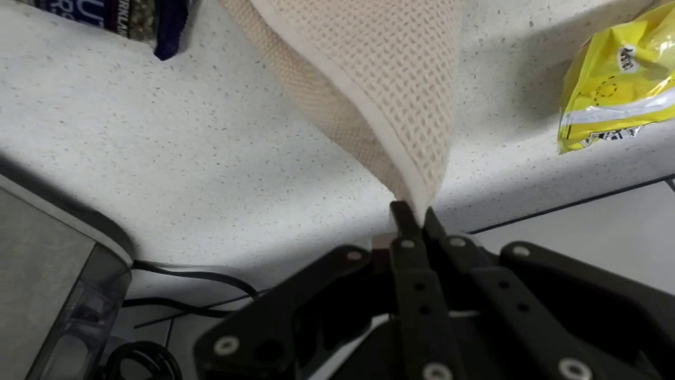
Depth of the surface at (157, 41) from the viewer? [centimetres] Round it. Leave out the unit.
22
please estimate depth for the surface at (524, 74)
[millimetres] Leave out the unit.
275
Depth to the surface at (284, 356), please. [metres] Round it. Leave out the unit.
0.08
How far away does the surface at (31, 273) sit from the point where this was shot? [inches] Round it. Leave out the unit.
11
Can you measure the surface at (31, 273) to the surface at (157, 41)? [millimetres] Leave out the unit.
200
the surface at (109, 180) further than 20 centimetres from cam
Yes.
